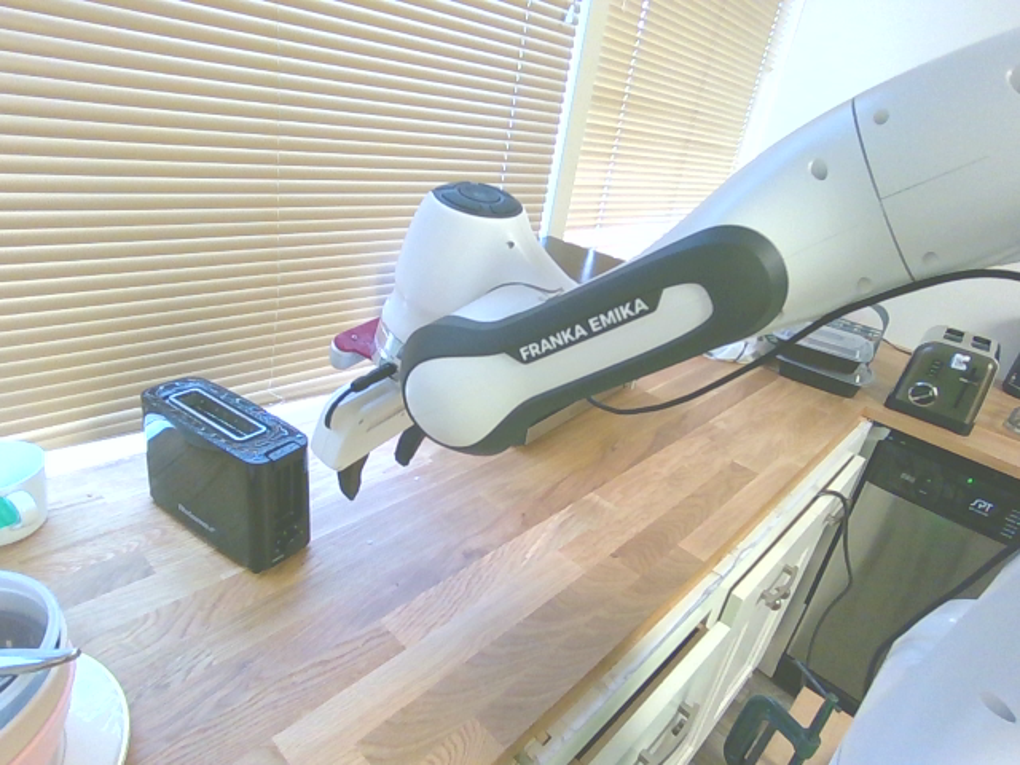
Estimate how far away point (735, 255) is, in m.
0.320
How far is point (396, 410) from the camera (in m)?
0.582
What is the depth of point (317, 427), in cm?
54.4
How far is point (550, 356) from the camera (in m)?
0.374
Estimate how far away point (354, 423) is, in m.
0.526
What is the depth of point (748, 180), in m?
0.341
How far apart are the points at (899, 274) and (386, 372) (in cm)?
37.6
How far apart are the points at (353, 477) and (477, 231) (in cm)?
29.0
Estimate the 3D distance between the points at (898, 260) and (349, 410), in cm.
39.4
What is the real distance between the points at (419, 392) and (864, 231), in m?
0.267
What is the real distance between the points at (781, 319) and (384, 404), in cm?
32.9
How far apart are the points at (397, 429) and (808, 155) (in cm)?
41.6
